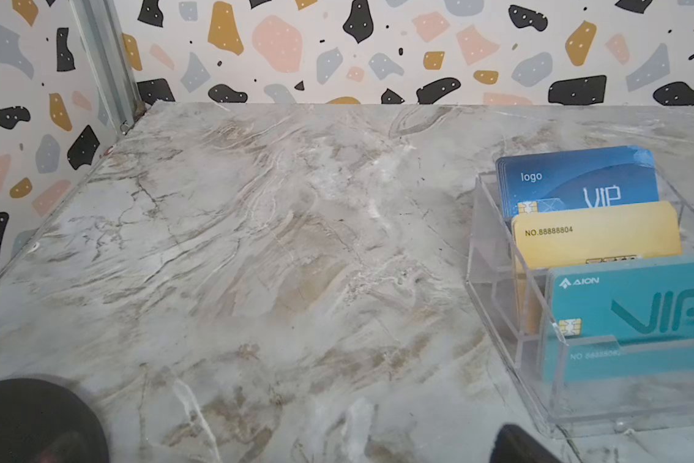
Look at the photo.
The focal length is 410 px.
- If the robot picked up the golden-yellow credit card at [636, 229], which way would it have to carry it in the image to reach the teal card at [640, 301], down or up?
= down
- Which way, right or left, must a person slide the golden-yellow credit card at [636, 229] in this image to put it in line with the gripper?
= left
- Horizontally speaking, does the teal card at [640, 301] need to move left or right to be in the middle of the image?
= left
